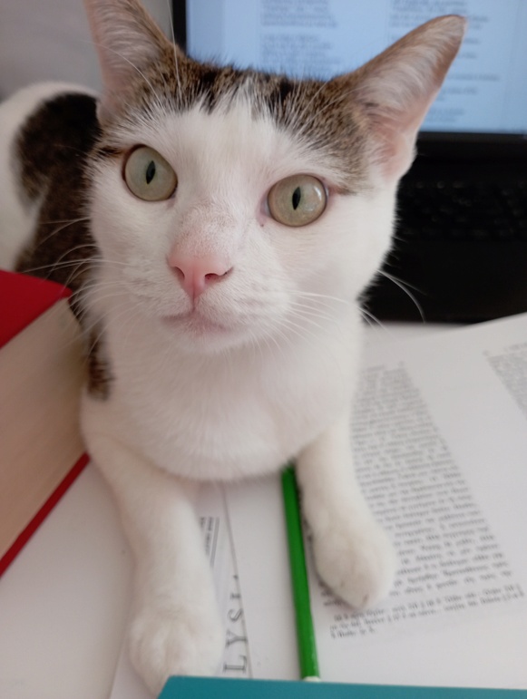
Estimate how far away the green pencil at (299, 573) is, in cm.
19.6
